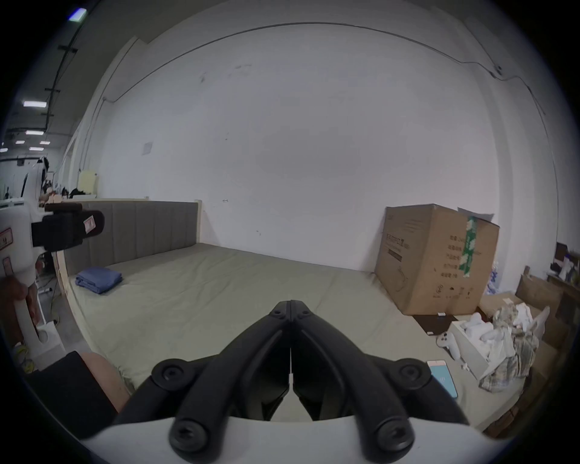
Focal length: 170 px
1. The spot at [413, 124] is how far from the camera?
It's about 0.976 m away.
2. I want to know how far the spot at [242, 291] is from the camera.
Roughly 0.702 m from the viewpoint.
3. Find the depth of the spot at [217, 320].
0.478 m, roughly.
4. Need to know the nearer one: the spot at [273, 88] or the spot at [156, 342].
Pretty sure it's the spot at [156, 342].
5. Measure how much further back the spot at [298, 130] is relative to the spot at [233, 364].
The spot at [298, 130] sits 1.133 m further back.
